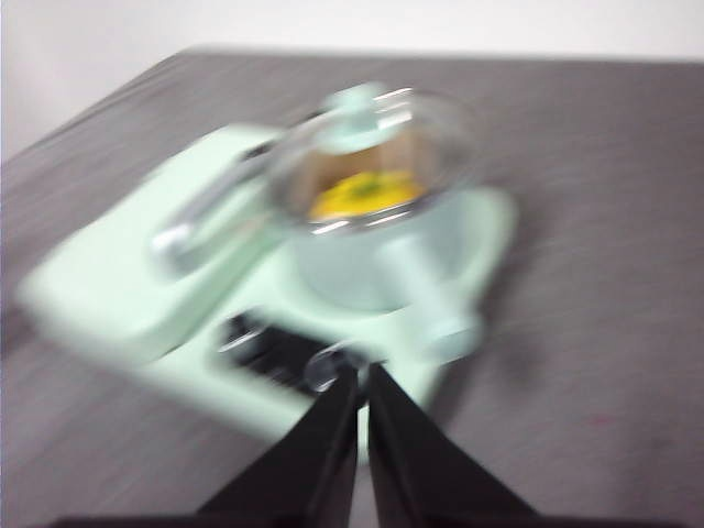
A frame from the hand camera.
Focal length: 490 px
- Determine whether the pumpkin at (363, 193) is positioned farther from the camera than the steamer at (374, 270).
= Yes
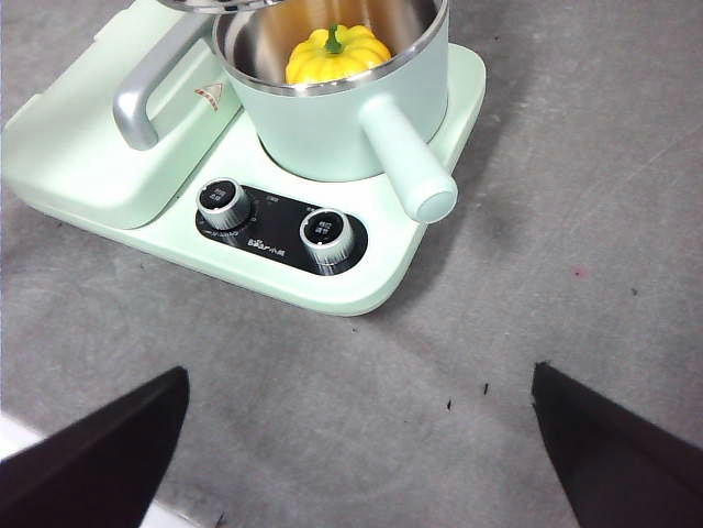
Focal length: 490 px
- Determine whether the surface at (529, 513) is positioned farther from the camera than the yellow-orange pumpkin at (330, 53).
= No
